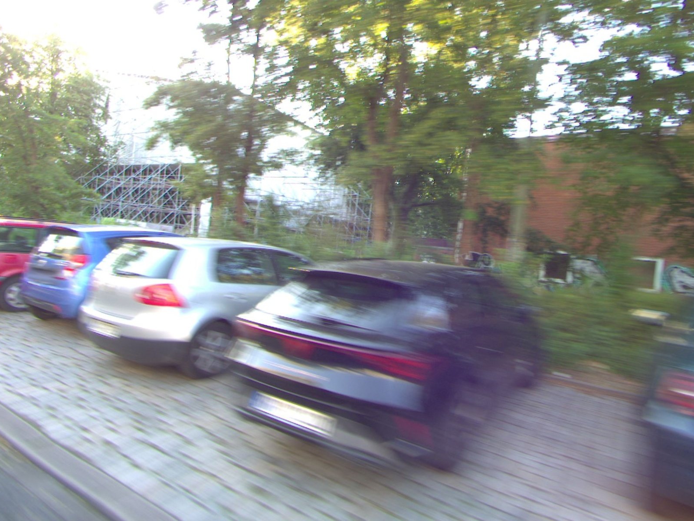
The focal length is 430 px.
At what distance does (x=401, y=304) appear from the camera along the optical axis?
277cm

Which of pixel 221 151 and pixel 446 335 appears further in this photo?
pixel 221 151

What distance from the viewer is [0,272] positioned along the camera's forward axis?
7.16m

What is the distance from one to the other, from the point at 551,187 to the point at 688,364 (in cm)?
493

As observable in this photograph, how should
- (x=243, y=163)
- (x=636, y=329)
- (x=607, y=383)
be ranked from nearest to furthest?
(x=607, y=383)
(x=636, y=329)
(x=243, y=163)

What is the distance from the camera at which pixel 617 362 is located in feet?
19.3

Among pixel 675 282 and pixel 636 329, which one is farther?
pixel 675 282

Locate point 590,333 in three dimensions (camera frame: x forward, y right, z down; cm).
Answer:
(640, 378, 109)

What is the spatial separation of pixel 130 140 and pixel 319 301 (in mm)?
44586

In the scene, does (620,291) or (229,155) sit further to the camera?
(229,155)

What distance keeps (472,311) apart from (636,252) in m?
4.77

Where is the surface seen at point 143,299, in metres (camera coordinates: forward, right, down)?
(4.42, -2.03, 0.38)

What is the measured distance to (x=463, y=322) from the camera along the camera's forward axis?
123 inches

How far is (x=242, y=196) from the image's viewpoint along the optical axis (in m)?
11.5

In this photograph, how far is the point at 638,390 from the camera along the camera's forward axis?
5.28 m

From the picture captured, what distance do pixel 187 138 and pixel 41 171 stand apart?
1037cm

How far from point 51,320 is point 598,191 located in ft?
28.8

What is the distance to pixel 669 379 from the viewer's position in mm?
2596

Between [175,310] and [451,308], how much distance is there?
2.76 meters

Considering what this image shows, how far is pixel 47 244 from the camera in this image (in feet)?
21.6

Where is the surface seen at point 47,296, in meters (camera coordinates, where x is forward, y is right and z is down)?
(6.01, -4.00, 0.47)

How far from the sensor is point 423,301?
9.10 feet

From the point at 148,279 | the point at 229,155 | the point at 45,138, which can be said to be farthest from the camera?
the point at 45,138
